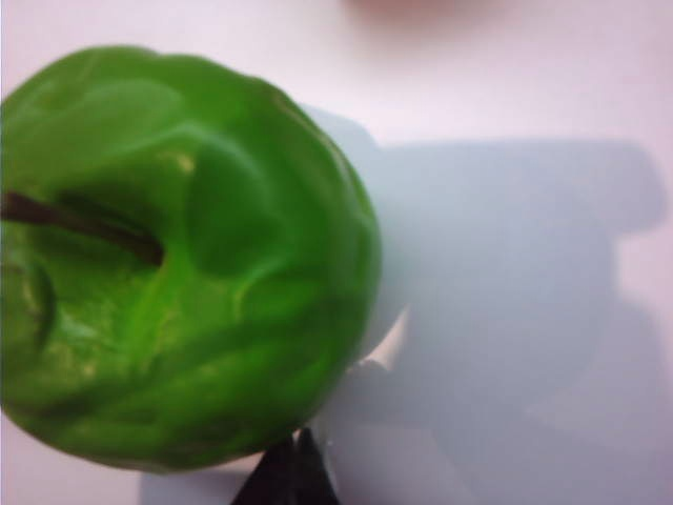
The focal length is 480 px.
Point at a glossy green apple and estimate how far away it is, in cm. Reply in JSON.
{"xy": [179, 263], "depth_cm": 6.6}
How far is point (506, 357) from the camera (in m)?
0.128
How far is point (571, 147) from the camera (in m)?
0.127
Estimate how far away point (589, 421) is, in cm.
12.5
